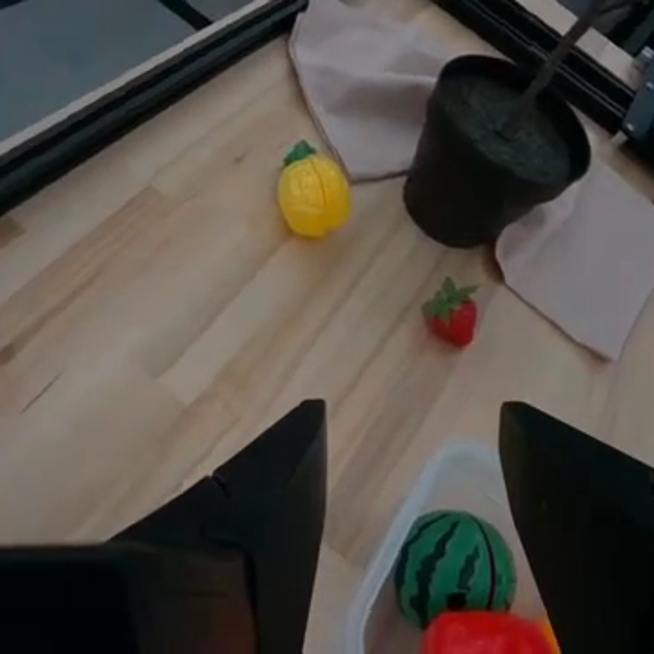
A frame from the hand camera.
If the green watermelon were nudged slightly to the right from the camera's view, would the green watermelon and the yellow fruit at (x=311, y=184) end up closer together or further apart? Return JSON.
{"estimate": "further apart"}
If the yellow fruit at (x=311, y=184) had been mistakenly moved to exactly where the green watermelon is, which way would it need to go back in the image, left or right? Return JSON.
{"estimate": "left"}
